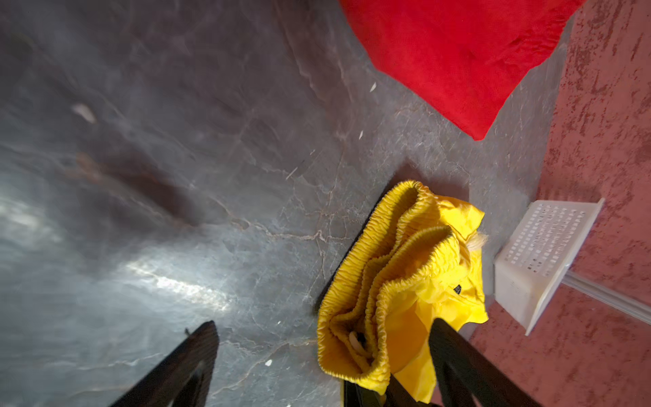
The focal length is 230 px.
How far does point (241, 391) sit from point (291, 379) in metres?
0.053

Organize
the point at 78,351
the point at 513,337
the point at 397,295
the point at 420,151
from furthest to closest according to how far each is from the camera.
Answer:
the point at 513,337
the point at 420,151
the point at 397,295
the point at 78,351

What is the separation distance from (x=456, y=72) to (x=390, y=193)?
9.8 cm

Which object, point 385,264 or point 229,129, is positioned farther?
point 385,264

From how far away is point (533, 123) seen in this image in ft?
1.232

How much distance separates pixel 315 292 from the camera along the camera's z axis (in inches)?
7.53

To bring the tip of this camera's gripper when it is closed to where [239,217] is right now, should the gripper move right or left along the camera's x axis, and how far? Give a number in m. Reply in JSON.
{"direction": "left", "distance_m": 0.046}

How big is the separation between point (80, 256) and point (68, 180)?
30 mm

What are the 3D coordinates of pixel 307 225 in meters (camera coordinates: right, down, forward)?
(-0.011, 0.015, 0.161)

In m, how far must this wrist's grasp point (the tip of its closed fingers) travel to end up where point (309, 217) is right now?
0.077

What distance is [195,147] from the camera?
4.09 inches

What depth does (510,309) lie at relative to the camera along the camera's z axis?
0.648 metres

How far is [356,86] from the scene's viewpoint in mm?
144

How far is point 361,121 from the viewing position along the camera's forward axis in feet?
0.513

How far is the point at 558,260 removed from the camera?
45.6 cm

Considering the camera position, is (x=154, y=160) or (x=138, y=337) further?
(x=138, y=337)

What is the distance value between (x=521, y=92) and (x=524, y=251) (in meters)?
0.368

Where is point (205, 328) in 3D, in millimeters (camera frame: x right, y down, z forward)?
(-45, 45, 88)

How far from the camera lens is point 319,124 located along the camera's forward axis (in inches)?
5.44

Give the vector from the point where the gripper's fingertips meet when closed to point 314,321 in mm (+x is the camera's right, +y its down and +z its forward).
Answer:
(-7, 48, 109)

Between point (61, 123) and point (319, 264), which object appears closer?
point (61, 123)

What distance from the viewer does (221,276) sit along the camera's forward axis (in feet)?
0.441

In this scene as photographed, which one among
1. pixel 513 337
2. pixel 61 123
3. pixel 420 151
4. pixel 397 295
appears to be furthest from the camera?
pixel 513 337

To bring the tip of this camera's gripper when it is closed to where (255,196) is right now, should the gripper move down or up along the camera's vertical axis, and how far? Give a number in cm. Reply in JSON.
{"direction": "up", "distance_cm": 5.4}

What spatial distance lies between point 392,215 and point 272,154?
0.118 metres

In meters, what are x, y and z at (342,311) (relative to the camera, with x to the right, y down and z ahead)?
(0.017, 0.086, 0.194)

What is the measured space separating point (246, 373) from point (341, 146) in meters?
0.175
